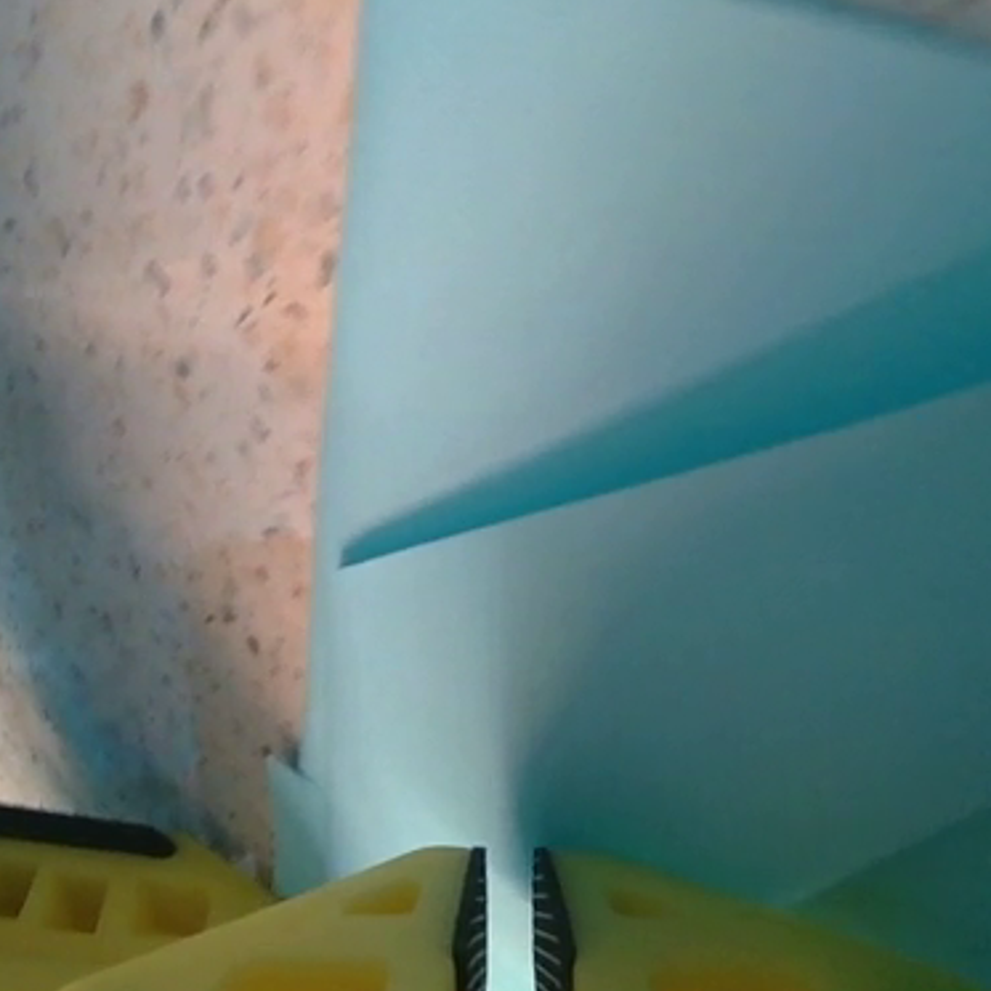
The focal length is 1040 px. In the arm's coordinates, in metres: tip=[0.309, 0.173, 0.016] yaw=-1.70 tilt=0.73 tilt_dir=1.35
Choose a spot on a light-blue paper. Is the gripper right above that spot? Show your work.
Light-blue paper: at (830, 479)
Where the gripper would land: (552, 862)
Error right in the picture ≈ 0.021 m
Error up in the picture ≈ 0.044 m
Picture right, in the arm's axes = (cos(yaw), sin(yaw)) = (cos(-1.70), sin(-1.70)) = (-0.129, -0.992)
Picture up, in the arm's axes = (-sin(yaw), cos(yaw)) = (0.992, -0.129)
Move = error right × picture right + error up × picture up = 0.021 × (-0.129, -0.992) + 0.044 × (0.992, -0.129) = (0.041, -0.027) m
Goal = tip + move = (0.309, 0.173) + (0.041, -0.027) = (0.350, 0.146) m
Distance to move = √(0.041² + (-0.027)²) = 0.049 m
Lined up (within 0.02 m)? 0.049 ≥ 0.02, so no
